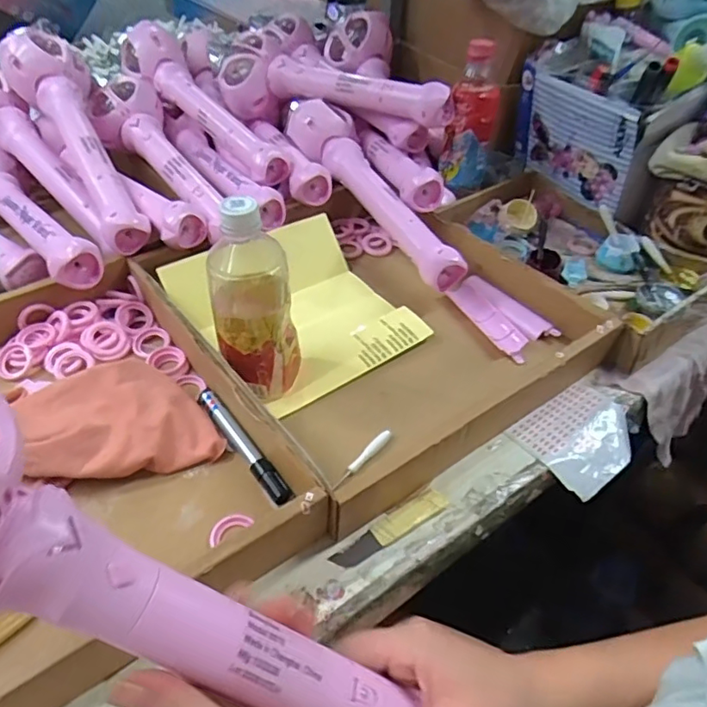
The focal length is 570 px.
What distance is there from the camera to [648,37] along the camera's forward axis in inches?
28.23

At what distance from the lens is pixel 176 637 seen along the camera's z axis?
0.239m

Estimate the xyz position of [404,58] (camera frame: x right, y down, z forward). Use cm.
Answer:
(7.7, -45.2, 88.2)

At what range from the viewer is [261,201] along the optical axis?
637 millimetres

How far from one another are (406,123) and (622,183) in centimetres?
26.5

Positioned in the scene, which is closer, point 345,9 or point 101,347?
point 101,347

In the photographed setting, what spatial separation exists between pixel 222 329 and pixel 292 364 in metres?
0.078

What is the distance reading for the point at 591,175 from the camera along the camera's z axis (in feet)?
2.346

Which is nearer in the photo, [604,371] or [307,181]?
[604,371]

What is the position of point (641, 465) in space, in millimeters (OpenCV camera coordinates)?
(453, 176, 900)

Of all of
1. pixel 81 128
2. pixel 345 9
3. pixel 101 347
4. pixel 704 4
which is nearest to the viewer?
pixel 101 347

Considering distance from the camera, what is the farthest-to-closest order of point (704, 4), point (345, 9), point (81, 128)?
point (345, 9) → point (704, 4) → point (81, 128)

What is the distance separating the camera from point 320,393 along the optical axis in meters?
0.532

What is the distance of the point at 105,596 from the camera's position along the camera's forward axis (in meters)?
0.223

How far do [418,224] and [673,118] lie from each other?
0.312 metres

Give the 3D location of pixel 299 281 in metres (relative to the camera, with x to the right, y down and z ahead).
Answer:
(-0.064, -0.084, 0.660)

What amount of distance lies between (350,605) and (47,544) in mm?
243

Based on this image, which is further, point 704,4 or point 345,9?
point 345,9

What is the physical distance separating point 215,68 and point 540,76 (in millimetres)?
436

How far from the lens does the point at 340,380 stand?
1.783 feet

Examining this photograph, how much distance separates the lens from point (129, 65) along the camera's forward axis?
772 mm

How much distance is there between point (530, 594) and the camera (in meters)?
1.001

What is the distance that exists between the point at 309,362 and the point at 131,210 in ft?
0.815
